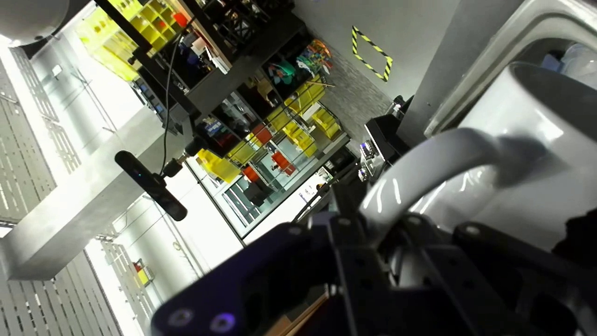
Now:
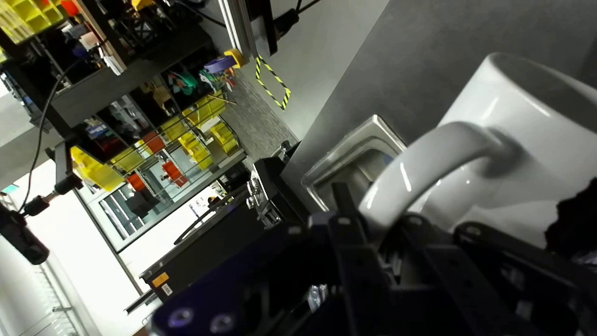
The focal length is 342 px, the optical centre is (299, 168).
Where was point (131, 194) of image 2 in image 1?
[247, 185]
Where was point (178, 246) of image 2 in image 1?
hidden
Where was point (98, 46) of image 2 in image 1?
[206, 50]
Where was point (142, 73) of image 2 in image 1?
[245, 69]
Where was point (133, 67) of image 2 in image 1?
[237, 65]
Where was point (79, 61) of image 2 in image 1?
[193, 68]
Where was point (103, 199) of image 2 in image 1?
[225, 193]
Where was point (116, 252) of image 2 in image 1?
[241, 238]
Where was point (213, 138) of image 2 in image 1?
[316, 125]
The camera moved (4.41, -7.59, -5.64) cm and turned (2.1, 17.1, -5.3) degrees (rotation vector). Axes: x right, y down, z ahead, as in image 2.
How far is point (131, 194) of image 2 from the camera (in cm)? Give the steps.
Same point in image 1: (247, 185)
Lens distortion: small
With the camera's turn undone = (247, 185) rotated by (-2.1, -17.1, 5.3) degrees = (132, 190)
Disparity in y = 190 - 194 = -4 px, too small to triangulate
Depth ≈ 573.4 cm
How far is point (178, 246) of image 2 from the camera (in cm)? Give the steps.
Same point in image 1: hidden, so can't triangulate
Depth ≈ 243.2 cm
